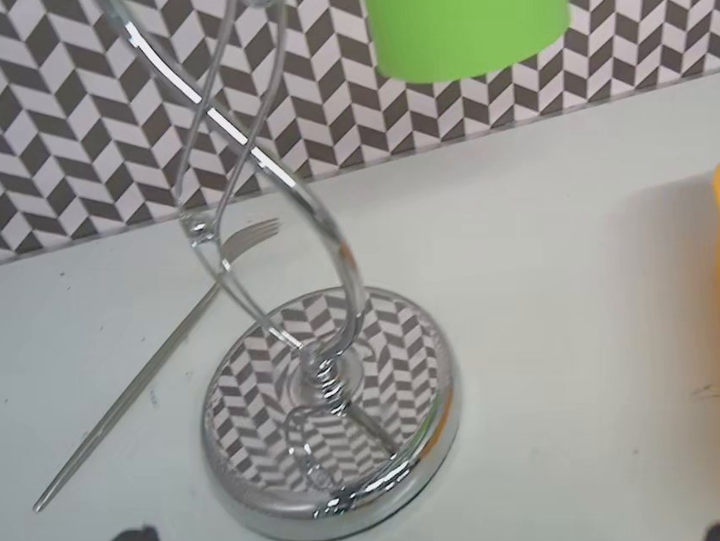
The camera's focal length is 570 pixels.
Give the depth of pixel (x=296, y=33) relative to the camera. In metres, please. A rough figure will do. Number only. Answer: 0.46
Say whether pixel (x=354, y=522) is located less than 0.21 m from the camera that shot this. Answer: No.
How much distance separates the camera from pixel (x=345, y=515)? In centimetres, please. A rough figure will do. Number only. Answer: 31
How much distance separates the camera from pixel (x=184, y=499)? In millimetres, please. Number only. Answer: 338
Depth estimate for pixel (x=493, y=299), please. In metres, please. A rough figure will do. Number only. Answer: 0.39
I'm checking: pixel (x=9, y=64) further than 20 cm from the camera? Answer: Yes.
